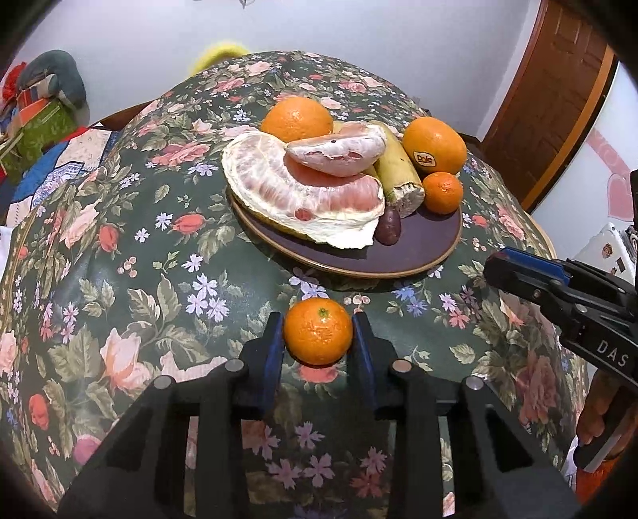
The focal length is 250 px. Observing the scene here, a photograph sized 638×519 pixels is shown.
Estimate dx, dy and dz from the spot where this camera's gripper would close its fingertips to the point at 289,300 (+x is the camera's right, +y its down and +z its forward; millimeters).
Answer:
(-17, -11, 6)

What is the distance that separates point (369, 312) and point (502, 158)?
7.538ft

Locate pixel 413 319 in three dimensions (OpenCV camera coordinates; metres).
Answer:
(0.056, 0.038, 0.137)

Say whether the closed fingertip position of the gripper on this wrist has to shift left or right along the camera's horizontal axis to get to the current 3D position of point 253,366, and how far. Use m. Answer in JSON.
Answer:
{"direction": "left", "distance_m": 0.024}

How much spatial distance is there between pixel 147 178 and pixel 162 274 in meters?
0.107

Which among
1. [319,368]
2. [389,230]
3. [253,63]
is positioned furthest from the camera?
[253,63]

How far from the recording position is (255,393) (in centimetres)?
6.8

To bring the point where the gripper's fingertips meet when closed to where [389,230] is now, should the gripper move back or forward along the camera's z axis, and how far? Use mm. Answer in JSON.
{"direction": "forward", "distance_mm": 32}

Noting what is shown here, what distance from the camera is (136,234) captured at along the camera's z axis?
5.33 inches

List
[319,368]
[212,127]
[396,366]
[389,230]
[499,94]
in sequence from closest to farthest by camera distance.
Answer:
[396,366]
[319,368]
[389,230]
[212,127]
[499,94]

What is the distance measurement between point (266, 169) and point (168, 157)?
0.472 feet

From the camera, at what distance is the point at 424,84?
129.6cm

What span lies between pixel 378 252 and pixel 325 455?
124 mm

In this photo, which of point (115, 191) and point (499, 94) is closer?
point (115, 191)

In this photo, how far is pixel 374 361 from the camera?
8.3 centimetres

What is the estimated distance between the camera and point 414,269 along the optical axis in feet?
0.463

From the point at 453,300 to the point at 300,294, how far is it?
0.337ft

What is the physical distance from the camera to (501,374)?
115 millimetres

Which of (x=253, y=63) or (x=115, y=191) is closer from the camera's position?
(x=115, y=191)

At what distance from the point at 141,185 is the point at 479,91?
7.523ft

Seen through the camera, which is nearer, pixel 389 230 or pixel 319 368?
pixel 319 368

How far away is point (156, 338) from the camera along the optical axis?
4.10 inches

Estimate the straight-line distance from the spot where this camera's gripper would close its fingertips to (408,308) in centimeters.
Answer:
5.6

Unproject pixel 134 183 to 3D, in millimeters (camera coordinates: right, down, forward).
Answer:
(-160, -63, 160)

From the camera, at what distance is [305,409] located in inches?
3.89

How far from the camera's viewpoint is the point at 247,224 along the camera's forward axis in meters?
0.145

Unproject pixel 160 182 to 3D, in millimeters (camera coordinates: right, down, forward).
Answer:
(-133, -63, 167)
